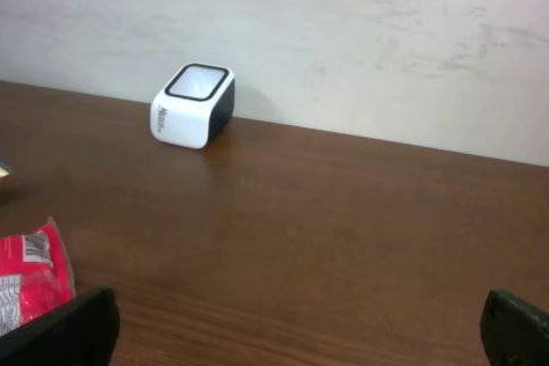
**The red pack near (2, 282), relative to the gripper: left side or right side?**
left

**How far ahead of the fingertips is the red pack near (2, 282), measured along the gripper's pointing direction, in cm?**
12.0 cm

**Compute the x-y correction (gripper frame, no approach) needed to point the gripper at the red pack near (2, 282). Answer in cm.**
left 19.7 cm, down 10.0 cm

